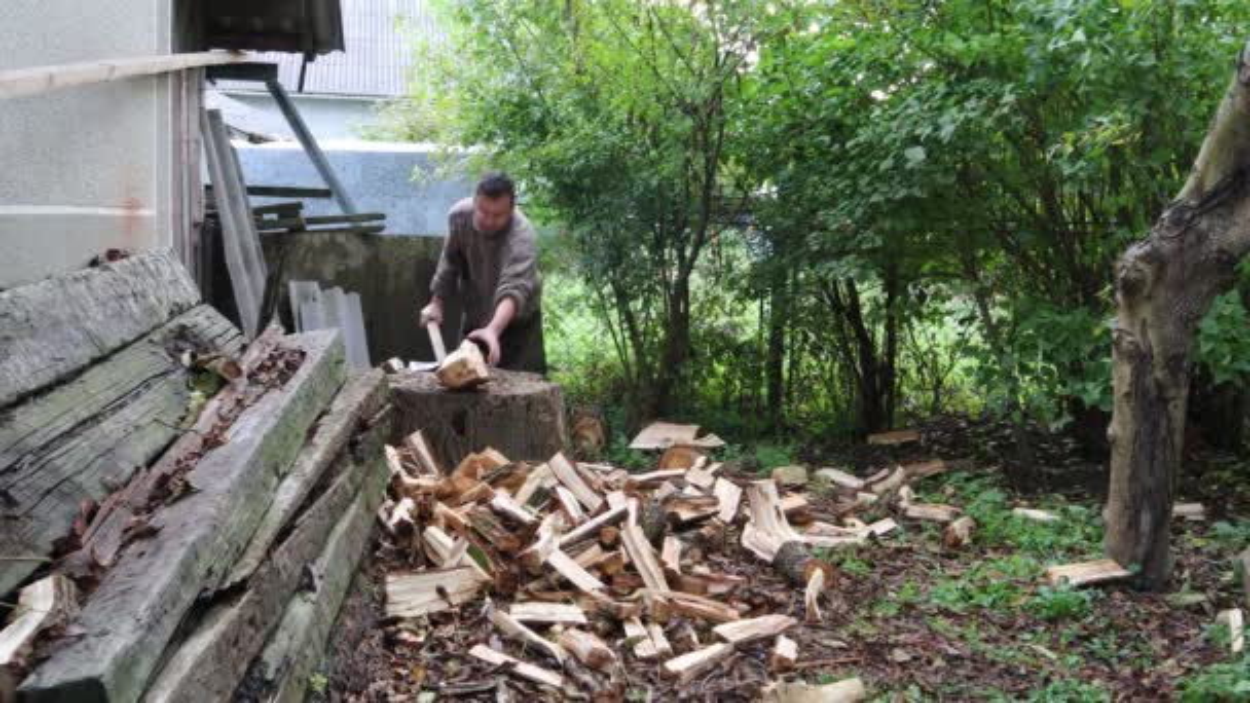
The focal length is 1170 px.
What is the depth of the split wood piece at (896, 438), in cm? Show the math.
Edges: (866, 441), (921, 435)
Real span ≈ 38.3 cm
Span in the image = √((921 - 866)² + (441 - 435)²) = 55 px
Distance = focal length × real span / span in the image = 1170 × 38.3 / 55 = 814.7 cm
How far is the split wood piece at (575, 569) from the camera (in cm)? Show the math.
Edges: (549, 552), (598, 592)
Real span ≈ 24.2 cm
Span in the image = √((598 - 549)² + (592 - 552)²) = 63 px
Distance = focal length × real span / span in the image = 1170 × 24.2 / 63 = 449.4 cm
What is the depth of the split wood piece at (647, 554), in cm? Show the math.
Edges: (626, 524), (662, 592)
Real span ≈ 31.1 cm
Span in the image = √((662 - 626)² + (592 - 524)²) = 77 px
Distance = focal length × real span / span in the image = 1170 × 31.1 / 77 = 472.6 cm
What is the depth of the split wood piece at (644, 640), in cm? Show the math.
Edges: (626, 639), (668, 640)
Real span ≈ 14.9 cm
Span in the image = √((668 - 626)² + (640 - 639)²) = 42 px
Distance = focal length × real span / span in the image = 1170 × 14.9 / 42 = 415.1 cm
